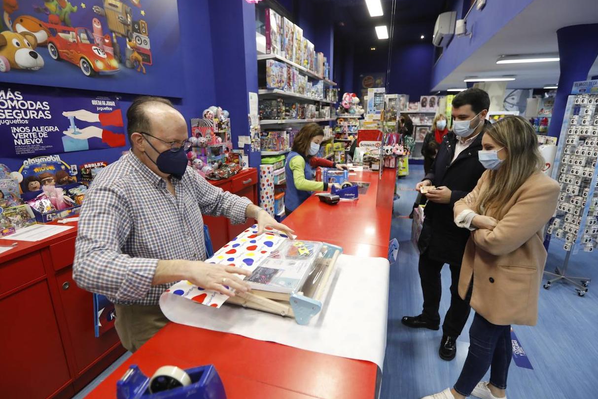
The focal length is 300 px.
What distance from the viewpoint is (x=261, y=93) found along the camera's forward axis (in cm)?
442

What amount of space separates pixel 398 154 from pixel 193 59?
321cm

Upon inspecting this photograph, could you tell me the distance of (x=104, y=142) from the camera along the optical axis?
2659 mm

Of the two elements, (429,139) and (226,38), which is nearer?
(226,38)

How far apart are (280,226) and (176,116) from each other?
0.75m

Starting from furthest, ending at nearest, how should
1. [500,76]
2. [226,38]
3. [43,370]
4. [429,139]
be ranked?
[500,76] → [429,139] → [226,38] → [43,370]

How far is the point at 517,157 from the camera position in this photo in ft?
4.58

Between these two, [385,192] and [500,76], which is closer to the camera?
[385,192]

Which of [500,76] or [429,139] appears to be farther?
[500,76]

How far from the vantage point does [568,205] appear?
3.30m

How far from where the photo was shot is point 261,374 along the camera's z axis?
917 millimetres

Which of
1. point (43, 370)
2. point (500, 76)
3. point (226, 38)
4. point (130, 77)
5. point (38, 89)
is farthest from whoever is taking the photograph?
point (500, 76)

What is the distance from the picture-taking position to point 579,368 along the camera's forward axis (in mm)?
2219

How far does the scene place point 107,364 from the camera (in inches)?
88.5

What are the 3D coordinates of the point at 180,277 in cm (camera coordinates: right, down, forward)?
(-42, 28, 106)

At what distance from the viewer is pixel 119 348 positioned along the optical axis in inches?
91.4

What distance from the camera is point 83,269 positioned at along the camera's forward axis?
1.01m

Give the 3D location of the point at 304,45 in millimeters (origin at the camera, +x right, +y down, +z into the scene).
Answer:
(113, -2908, 5558)

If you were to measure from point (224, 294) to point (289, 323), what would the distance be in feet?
0.90

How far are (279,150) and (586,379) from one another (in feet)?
13.5

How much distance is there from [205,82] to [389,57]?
2.39 metres

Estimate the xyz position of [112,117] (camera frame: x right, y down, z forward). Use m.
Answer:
(-1.70, -0.75, 2.70)

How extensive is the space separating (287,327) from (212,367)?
18.6 inches
